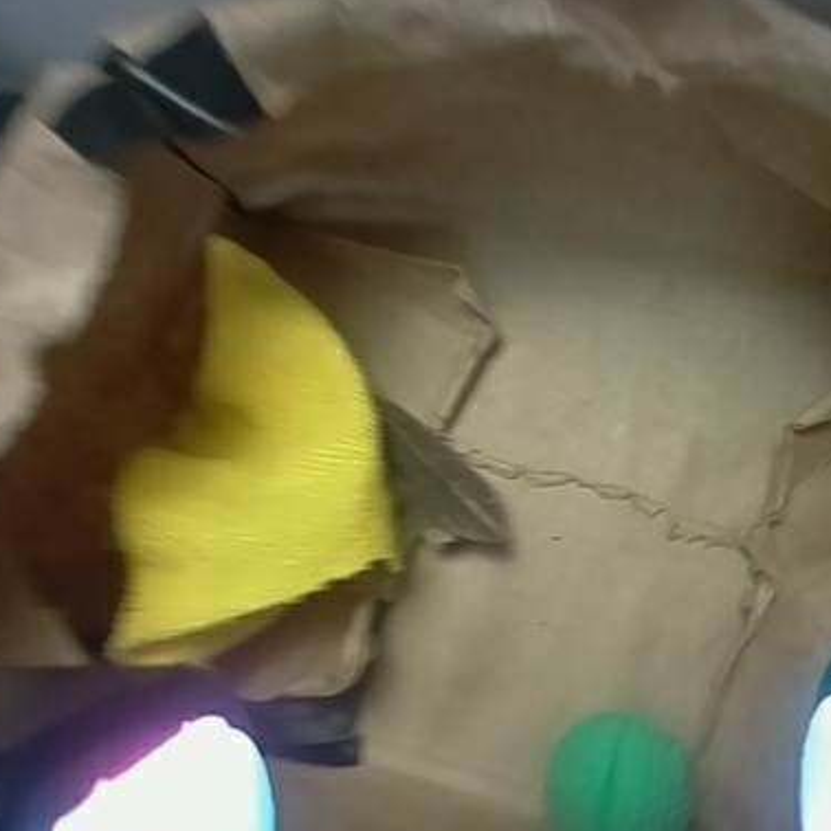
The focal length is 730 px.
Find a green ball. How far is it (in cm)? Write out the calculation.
Position in the image: (623, 792)
Endpoints: (546, 793), (691, 793)
Size in the image = 691 − 546 = 145 px
Real size ≈ 3.8 cm
Depth = focal length × real size ÷ size in the image = 730 × 3.8 ÷ 145 = 19.1 cm
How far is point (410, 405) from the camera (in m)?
0.235
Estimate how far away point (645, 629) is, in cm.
22.0
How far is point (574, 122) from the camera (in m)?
0.200
